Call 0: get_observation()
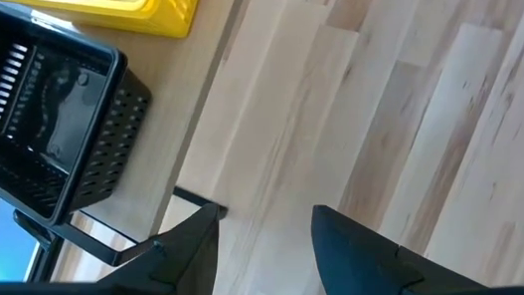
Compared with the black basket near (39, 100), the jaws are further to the right in the image.
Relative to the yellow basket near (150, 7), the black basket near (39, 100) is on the left in the image.
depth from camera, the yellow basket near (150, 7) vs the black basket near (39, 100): closer
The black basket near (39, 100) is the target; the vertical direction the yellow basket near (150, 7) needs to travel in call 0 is down.
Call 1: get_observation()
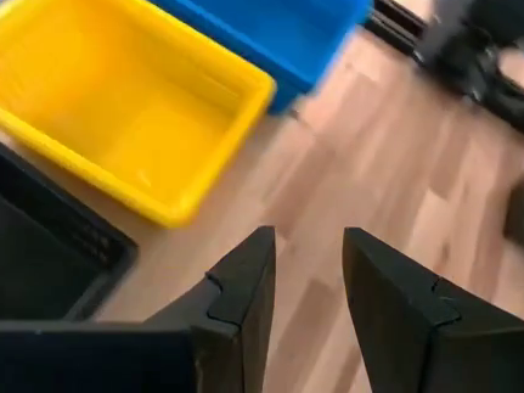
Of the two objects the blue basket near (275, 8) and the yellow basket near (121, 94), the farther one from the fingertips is the blue basket.
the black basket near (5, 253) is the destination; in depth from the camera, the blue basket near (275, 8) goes closer
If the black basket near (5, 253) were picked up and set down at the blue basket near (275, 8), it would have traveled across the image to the right.
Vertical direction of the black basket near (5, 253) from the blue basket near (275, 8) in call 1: down
